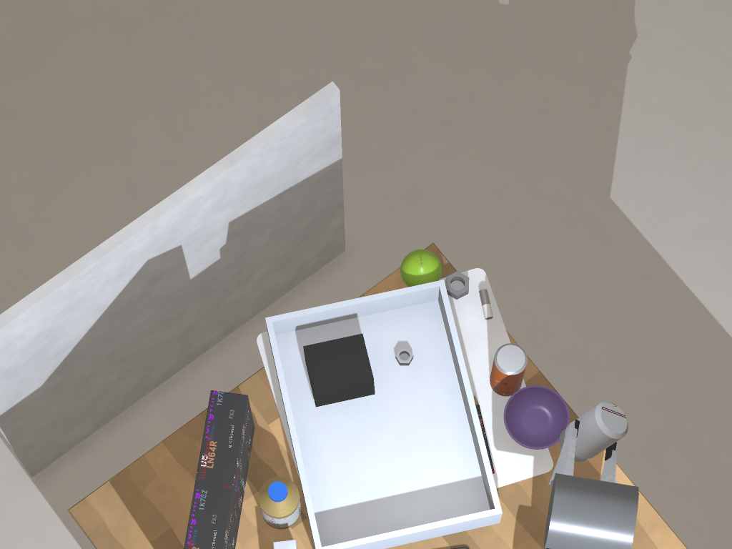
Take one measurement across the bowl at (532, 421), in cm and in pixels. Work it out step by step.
Physical span: about 10.3 cm
Edges: (520, 444), (551, 389)
Span in the image = sqrt((551 - 520)^2 + (444 - 389)^2) = 63 px
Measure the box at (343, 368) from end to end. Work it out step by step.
Physical span: about 10.1 cm
Edges: (309, 376), (370, 363)
Span in the image = sqrt((370 - 309)^2 + (376 - 363)^2) = 62 px
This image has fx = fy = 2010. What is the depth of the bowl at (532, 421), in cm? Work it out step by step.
Depth = focal length * physical span / span in the image = 2010 * 10.3 / 63 = 328.6 cm
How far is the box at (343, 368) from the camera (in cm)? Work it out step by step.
Depth = focal length * physical span / span in the image = 2010 * 10.1 / 62 = 327.4 cm
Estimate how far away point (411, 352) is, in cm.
332.0
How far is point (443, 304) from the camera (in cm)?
329.2
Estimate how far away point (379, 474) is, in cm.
326.7
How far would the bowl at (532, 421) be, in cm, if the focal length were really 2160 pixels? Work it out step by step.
Depth = focal length * physical span / span in the image = 2160 * 10.3 / 63 = 353.1 cm
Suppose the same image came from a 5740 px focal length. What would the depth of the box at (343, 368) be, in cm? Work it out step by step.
Depth = focal length * physical span / span in the image = 5740 * 10.1 / 62 = 935.1 cm
